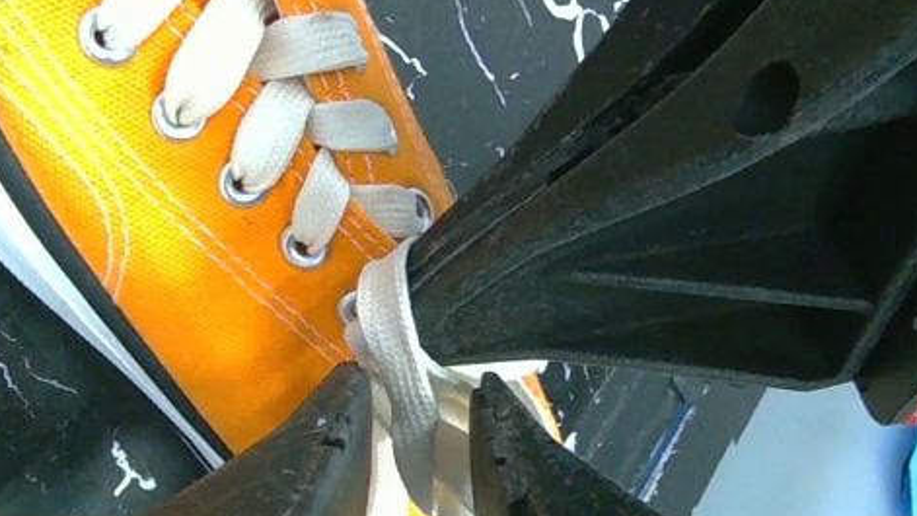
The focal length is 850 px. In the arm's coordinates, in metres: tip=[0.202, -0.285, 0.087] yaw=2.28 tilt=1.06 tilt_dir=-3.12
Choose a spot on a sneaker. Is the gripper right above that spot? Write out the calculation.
Sneaker: pixel (145, 176)
Where the gripper would land: (304, 355)
Error right in the image ≈ -0.031 m
Error up in the image ≈ 0.036 m
Image right, in the arm's axes = (cos(yaw), sin(yaw)) = (cos(2.28), sin(2.28)) = (-0.651, 0.759)
Image up, in the arm's axes = (-sin(yaw), cos(yaw)) = (-0.759, -0.651)
Move = error right × image right + error up × image up = -0.031 × (-0.651, 0.759) + 0.036 × (-0.759, -0.651) = (-0.007, -0.047) m
New position = tip + move = (0.202, -0.285) + (-0.007, -0.047) = (0.195, -0.332) m
Length of the move = √((-0.007)² + (-0.047)²) = 0.048 m
Lined up (within 0.02 m)? 0.048 ≥ 0.02, so no
